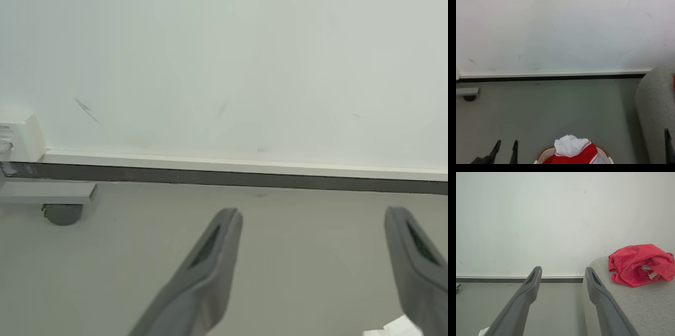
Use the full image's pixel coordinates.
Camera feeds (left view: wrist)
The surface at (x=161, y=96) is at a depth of 74 centimeters.
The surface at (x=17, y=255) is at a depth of 70 centimeters.
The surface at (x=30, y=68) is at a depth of 74 centimeters.
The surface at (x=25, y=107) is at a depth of 79 centimeters.
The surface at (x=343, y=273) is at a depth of 62 centimeters.
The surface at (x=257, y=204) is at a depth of 78 centimeters.
